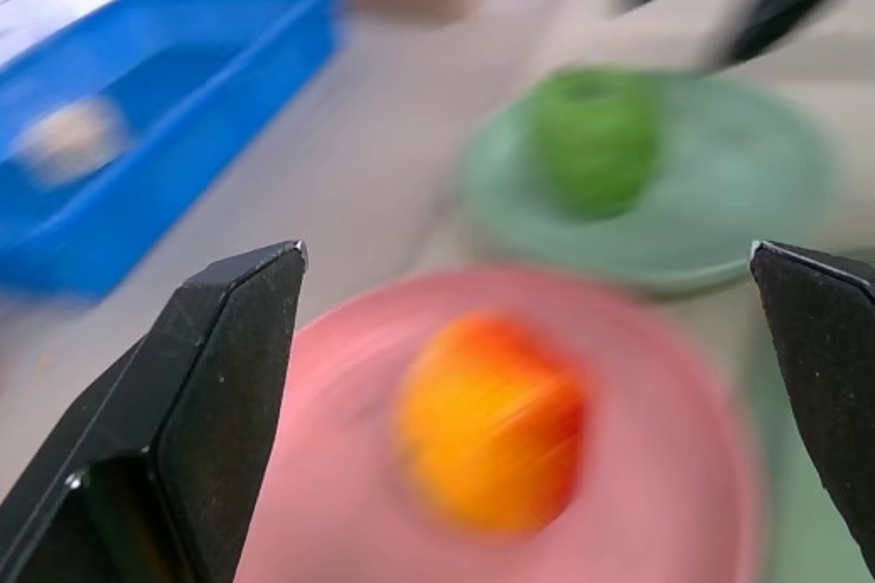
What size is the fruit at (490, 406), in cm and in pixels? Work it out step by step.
True size ≈ 7.2 cm
Endpoints: (485, 532), (495, 314)
Size in pixels = √((495 − 485)² + (532 − 314)²) = 218 px
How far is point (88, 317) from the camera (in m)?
0.368
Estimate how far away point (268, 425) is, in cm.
8.5
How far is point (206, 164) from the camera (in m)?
0.431
